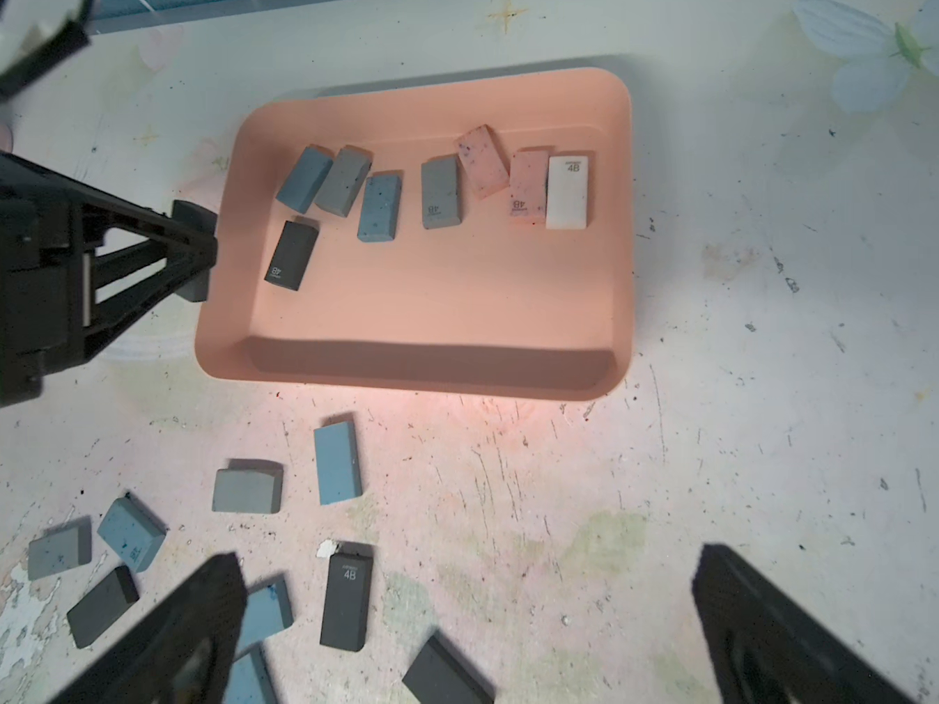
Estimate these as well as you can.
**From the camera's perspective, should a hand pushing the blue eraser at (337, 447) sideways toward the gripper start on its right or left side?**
left

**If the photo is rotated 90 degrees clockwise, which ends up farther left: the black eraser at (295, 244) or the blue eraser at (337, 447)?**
the blue eraser

